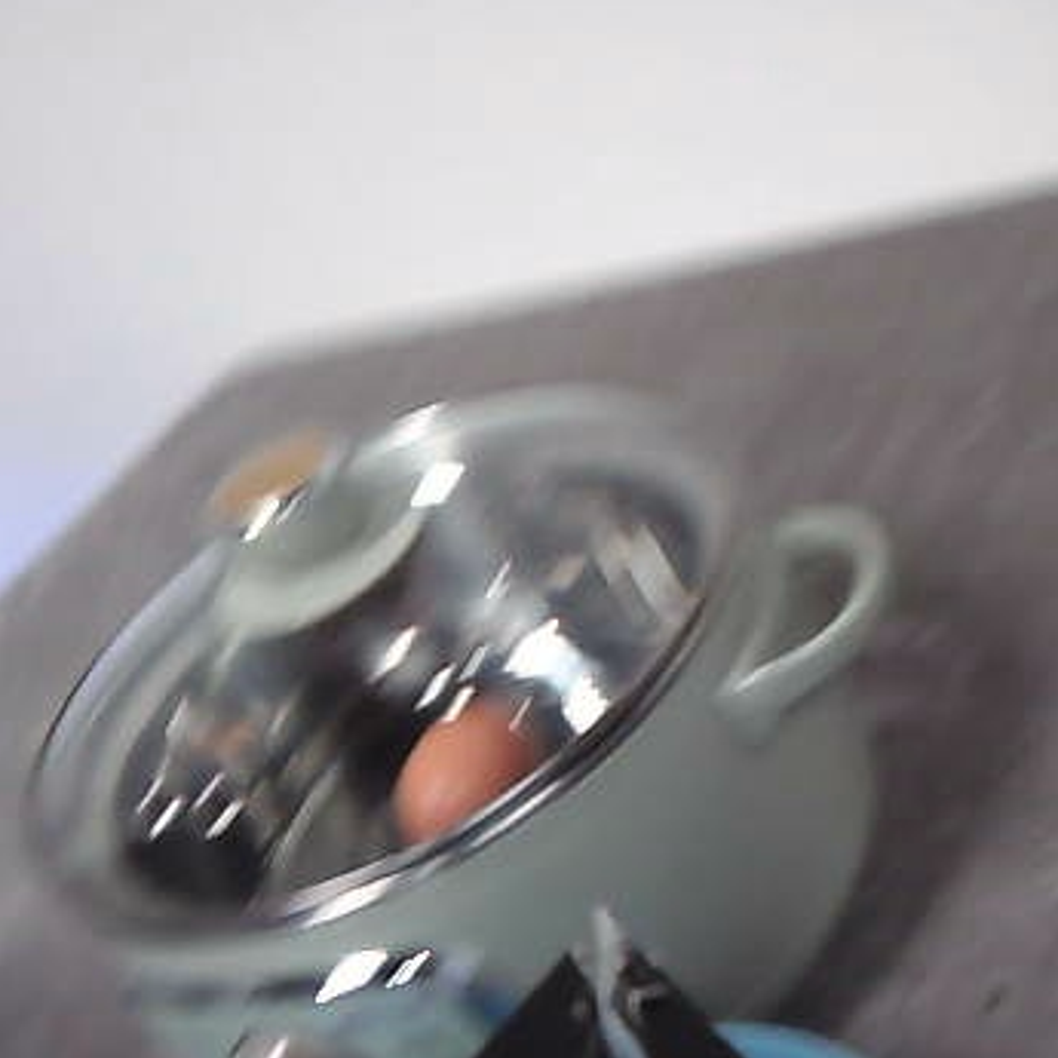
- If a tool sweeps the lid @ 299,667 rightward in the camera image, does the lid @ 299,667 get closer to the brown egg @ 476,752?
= yes
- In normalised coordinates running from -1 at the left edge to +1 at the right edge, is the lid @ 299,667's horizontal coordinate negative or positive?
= negative
